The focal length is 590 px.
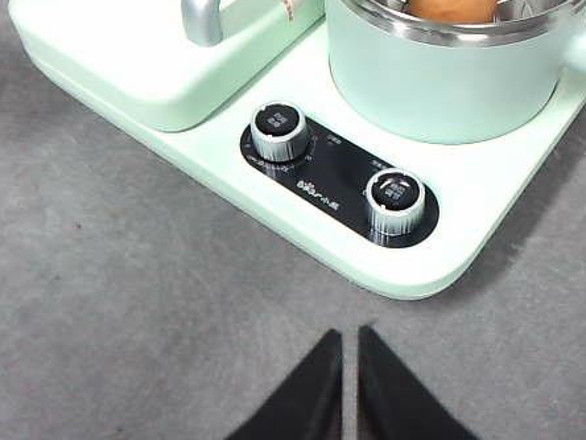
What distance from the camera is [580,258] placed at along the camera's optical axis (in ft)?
1.207

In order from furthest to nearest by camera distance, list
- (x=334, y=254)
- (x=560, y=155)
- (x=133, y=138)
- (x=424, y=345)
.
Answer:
(x=133, y=138), (x=560, y=155), (x=424, y=345), (x=334, y=254)

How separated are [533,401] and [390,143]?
0.170 metres

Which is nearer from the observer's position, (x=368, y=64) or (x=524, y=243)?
(x=368, y=64)

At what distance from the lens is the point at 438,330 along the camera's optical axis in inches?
13.90

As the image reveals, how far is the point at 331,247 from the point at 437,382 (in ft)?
0.326

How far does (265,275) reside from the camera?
1.259 feet

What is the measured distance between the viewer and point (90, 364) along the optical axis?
36.5cm

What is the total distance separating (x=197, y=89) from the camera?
365mm

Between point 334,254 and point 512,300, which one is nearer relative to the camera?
point 334,254

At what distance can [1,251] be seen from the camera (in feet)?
1.355

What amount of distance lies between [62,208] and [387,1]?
260 mm

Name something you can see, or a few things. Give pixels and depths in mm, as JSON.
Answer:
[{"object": "counter", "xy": [74, 234], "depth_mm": 414}]

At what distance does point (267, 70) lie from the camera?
402 mm

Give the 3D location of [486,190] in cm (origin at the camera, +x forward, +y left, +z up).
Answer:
(33.7, -11.2, 1.7)

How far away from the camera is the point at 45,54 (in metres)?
0.409

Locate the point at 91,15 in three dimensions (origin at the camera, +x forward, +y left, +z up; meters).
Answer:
(0.395, 0.129, 0.132)

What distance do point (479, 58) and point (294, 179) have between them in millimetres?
124
